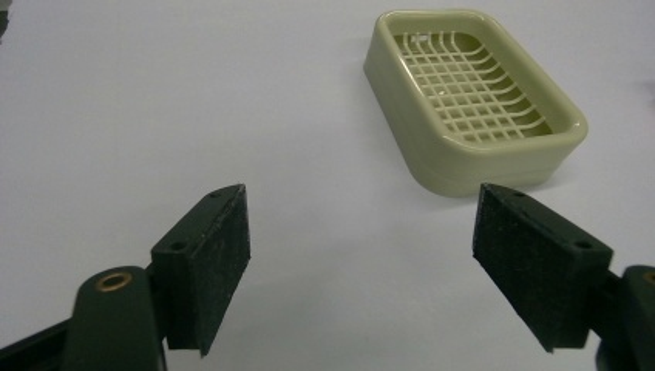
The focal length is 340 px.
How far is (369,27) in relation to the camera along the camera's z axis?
0.854 ft

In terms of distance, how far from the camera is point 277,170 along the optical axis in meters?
0.173

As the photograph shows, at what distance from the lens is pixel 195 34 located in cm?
23.6

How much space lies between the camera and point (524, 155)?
0.514 ft

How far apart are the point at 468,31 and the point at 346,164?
0.134m

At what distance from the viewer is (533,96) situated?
0.188 metres

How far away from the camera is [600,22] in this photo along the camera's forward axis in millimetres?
296

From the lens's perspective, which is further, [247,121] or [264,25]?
[264,25]

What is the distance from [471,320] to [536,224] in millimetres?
79

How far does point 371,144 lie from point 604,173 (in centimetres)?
13.6

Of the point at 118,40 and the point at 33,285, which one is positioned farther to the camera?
the point at 118,40

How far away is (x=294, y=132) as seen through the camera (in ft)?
0.623

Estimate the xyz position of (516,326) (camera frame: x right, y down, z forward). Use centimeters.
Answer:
(7.8, 5.8, 13.8)

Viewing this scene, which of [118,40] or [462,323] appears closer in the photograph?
[462,323]

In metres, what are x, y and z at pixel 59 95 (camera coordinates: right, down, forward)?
(-0.154, -0.052, 0.191)

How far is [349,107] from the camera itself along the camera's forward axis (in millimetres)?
206

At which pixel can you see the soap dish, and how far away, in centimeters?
[473,96], 19.9 centimeters

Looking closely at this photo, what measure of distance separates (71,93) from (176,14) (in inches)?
3.90
